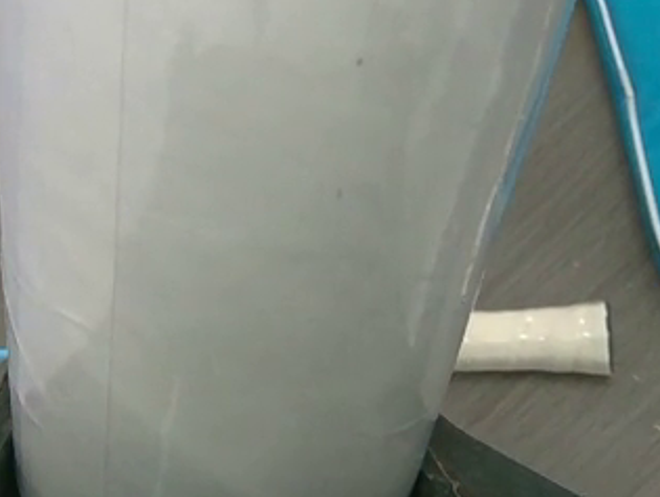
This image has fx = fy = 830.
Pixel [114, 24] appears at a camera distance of 6.5 centimeters.
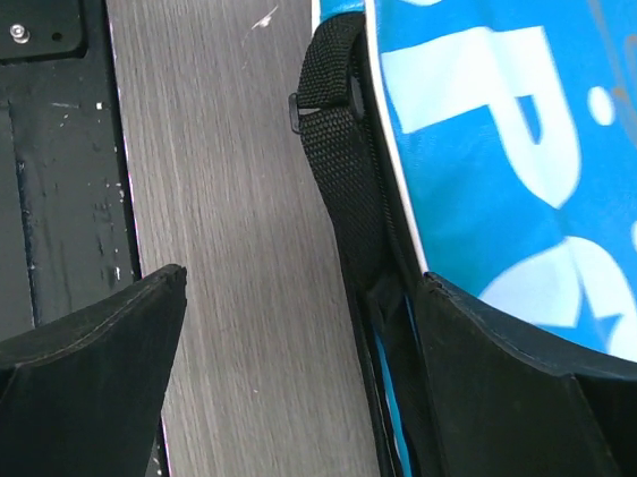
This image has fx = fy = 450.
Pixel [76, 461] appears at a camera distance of 8.0 centimeters.
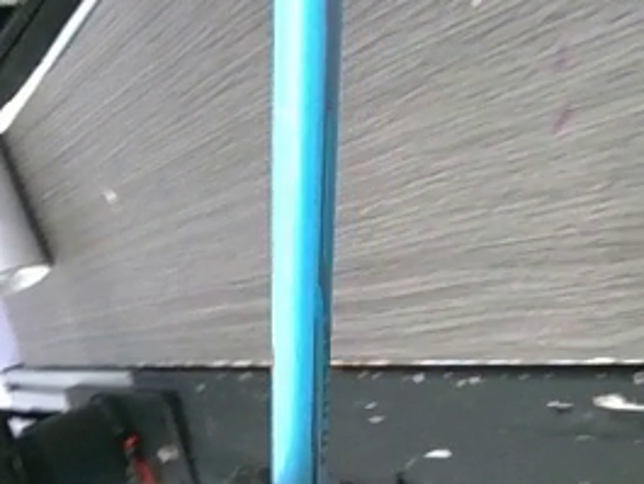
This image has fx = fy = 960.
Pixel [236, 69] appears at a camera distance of 39.2 centimeters.
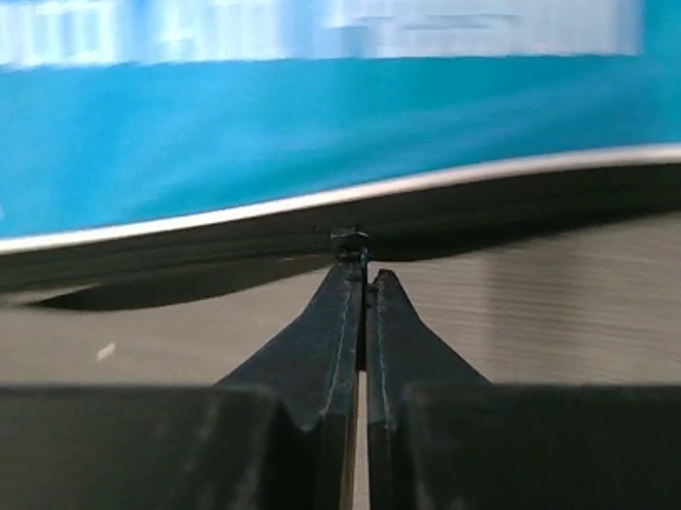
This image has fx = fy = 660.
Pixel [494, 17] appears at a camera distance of 15.7 centimeters.
